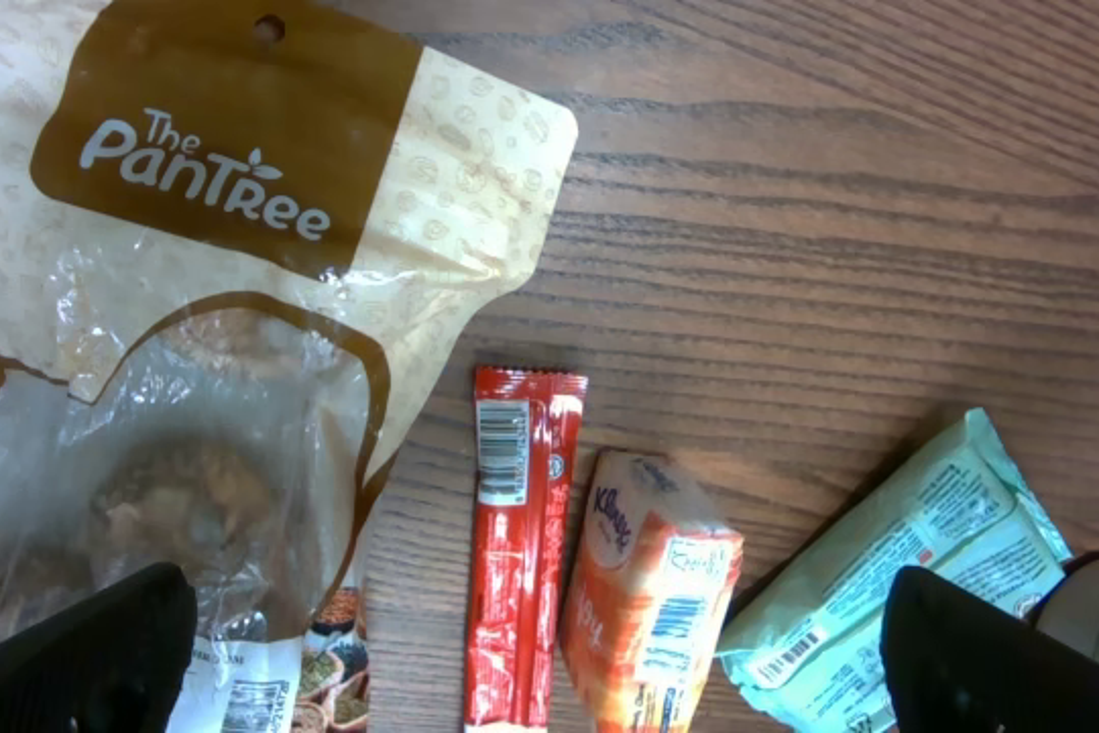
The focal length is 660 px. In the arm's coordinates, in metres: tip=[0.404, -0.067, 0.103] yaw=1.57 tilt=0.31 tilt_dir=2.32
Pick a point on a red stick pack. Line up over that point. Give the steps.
Red stick pack: at (526, 400)
Going straight down, the gripper lands at: (443, 393)
Gap right in the image ≈ 0.024 m
Gap up in the image ≈ 0.000 m
Image right, in the arm's axes = (cos(yaw), sin(yaw)) = (cos(1.57), sin(1.57)) = (0.001, 1.000)
Image up, in the arm's axes = (-sin(yaw), cos(yaw)) = (-1.000, 0.001)
Move = gap right · image right + gap up · image up = 0.024 · (0.001, 1.000) + 0.000 · (-1.000, 0.001) = (0.000, 0.024) m
New position = tip + move = (0.404, -0.067) + (0.000, 0.024) = (0.404, -0.043) m
Length of the move = √(0.000² + 0.024²) = 0.024 m
Lined up before moving (within 0.02 m)? 0.024 ≥ 0.02, so no
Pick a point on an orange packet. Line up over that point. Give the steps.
Orange packet: at (658, 562)
Going straight down, the gripper lands at: (443, 393)
Gap right in the image ≈ 0.049 m
Gap up in the image ≈ -0.034 m
Image right, in the arm's axes = (cos(yaw), sin(yaw)) = (cos(1.57), sin(1.57)) = (0.001, 1.000)
Image up, in the arm's axes = (-sin(yaw), cos(yaw)) = (-1.000, 0.001)
Move = gap right · image right + gap up · image up = 0.049 · (0.001, 1.000) + (-0.034) · (-1.000, 0.001) = (0.034, 0.049) m
New position = tip + move = (0.404, -0.067) + (0.034, 0.049) = (0.438, -0.018) m
Length of the move = √(0.034² + 0.049²) = 0.060 m
Lined up before moving (within 0.02 m)? 0.060 ≥ 0.02, so no
